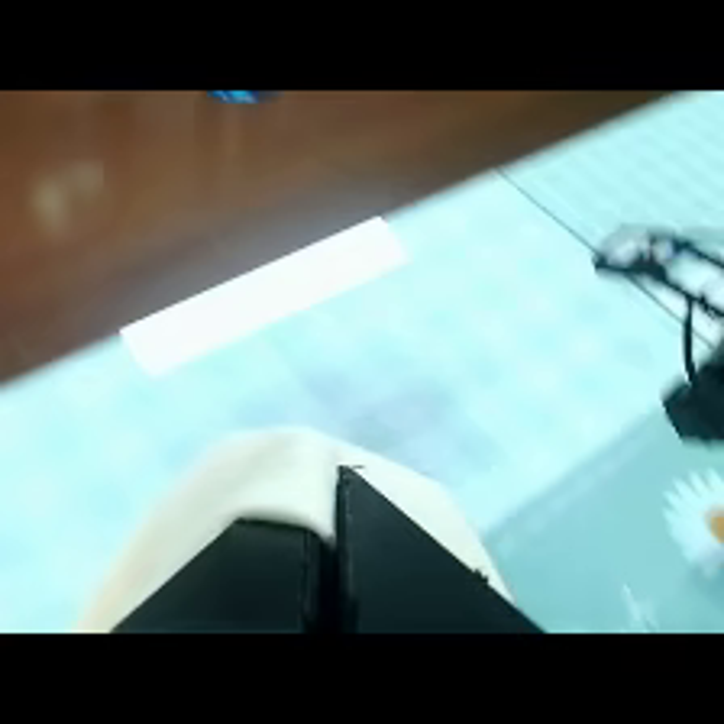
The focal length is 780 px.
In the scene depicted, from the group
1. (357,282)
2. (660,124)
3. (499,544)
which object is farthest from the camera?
(660,124)

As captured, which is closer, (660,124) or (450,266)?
(450,266)

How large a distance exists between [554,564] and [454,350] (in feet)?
0.798

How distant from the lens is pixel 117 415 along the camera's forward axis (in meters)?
0.711

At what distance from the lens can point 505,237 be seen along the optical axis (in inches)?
36.71

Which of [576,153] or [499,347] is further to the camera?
[576,153]

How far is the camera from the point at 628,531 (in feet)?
2.317

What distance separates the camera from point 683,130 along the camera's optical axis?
3.673 ft

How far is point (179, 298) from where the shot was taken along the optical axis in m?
0.820

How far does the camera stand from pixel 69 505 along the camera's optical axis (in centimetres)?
64.9

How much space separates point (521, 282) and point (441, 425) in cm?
23.4

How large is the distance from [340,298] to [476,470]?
240 millimetres

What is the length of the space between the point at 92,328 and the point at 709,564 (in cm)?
62.3

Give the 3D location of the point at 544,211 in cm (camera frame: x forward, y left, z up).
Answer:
(97.3, -26.0, 20.4)

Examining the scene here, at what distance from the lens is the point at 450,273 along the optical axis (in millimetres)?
883

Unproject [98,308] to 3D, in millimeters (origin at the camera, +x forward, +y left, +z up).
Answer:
(799, 245, 68)

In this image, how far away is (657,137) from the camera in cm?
110.2

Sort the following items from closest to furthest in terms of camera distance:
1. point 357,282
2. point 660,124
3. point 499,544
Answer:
1. point 499,544
2. point 357,282
3. point 660,124

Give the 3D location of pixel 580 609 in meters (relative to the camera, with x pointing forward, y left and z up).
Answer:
(0.654, -0.204, -0.198)

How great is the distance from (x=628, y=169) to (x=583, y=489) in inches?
20.79

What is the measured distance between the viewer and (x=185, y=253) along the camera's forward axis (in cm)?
86.7

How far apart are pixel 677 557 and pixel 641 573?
0.137ft
